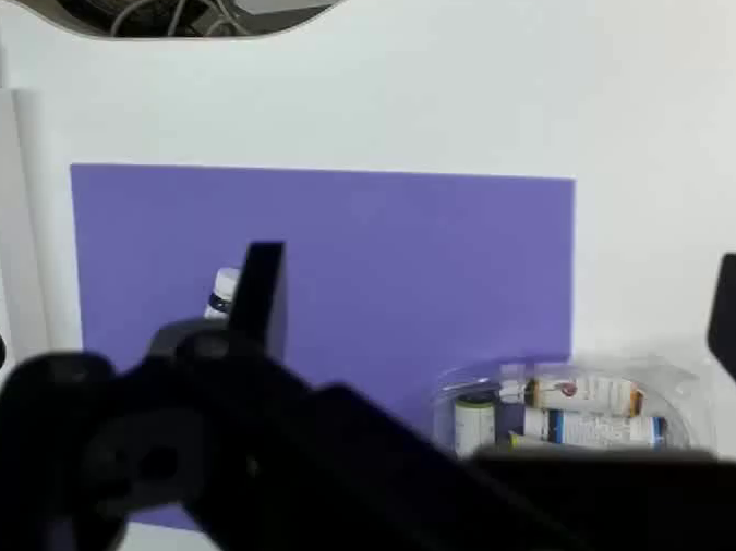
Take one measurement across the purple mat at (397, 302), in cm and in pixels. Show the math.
Actual span ≈ 32.8 cm
Opposite edges: (79, 292), (573, 308)
Apparent span = √((573 - 79)² + (308 - 292)²) = 494 px
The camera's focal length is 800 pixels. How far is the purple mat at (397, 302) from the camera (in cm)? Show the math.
Depth = focal length × actual span / apparent span = 800 × 32.8 / 494 = 53.1 cm
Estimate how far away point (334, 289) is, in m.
0.51
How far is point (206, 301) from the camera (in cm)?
53.2
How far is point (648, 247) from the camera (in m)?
0.46
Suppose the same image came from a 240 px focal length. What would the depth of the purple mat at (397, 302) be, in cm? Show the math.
Depth = focal length × actual span / apparent span = 240 × 32.8 / 494 = 15.9 cm
